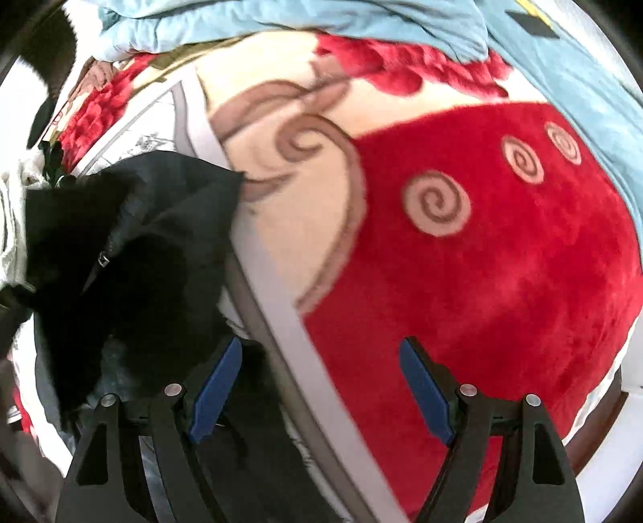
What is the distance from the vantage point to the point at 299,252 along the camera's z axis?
209 millimetres

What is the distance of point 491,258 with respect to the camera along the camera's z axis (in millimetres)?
190

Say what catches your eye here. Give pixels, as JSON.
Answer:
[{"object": "jacket", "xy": [133, 241]}]

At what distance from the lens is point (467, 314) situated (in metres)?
0.19

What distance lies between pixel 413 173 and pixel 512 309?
0.524ft

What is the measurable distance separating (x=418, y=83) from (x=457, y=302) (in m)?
0.26

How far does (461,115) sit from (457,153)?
0.07 m

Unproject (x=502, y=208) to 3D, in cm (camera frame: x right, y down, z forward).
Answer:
(18.2, -6.2, 19.5)

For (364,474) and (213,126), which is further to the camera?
(213,126)

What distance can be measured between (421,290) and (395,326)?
0.04 meters

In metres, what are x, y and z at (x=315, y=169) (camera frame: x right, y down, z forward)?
(-0.004, -0.094, 0.220)

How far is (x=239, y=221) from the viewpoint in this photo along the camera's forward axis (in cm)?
21.7

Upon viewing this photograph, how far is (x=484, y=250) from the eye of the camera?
0.19 metres

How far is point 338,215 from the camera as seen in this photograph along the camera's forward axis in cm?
21.1

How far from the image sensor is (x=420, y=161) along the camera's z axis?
0.21 m

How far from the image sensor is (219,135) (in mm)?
239
